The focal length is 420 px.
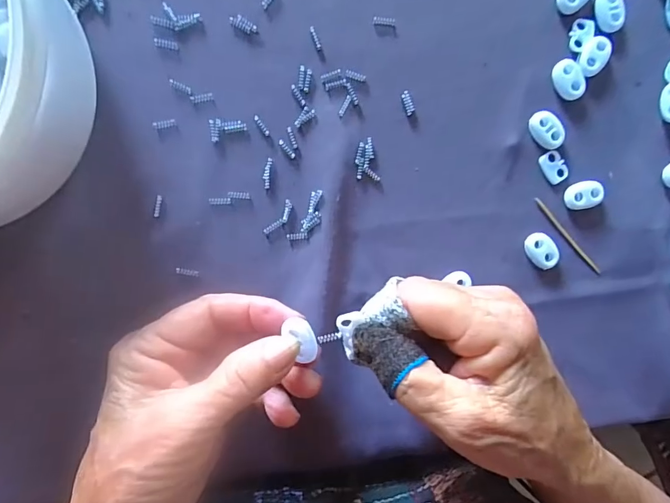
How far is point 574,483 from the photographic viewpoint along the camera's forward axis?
0.171 m

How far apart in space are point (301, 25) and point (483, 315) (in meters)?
0.178

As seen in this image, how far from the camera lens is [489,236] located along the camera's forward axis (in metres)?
0.242

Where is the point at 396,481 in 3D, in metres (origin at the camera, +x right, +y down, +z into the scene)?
(0.038, 0.143, 0.256)

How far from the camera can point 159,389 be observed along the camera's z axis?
0.601 ft

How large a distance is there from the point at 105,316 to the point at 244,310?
0.091m

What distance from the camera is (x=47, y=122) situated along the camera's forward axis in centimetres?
17.7

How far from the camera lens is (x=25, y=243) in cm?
22.7

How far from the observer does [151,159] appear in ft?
0.751

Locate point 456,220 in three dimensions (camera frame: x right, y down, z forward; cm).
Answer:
(6.9, -1.8, 24.0)

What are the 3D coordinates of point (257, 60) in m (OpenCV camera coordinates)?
(-0.041, -0.102, 0.232)

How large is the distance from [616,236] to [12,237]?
335 millimetres

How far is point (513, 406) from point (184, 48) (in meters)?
0.234

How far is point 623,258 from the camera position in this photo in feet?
0.807

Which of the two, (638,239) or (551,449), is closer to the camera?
(551,449)

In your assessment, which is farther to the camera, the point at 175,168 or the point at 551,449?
the point at 175,168

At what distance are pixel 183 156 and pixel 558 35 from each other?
0.724 feet

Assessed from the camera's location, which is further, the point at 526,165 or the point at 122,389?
the point at 526,165

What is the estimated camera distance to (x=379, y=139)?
238 mm

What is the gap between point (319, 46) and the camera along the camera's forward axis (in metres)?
0.233

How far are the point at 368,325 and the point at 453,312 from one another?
37mm
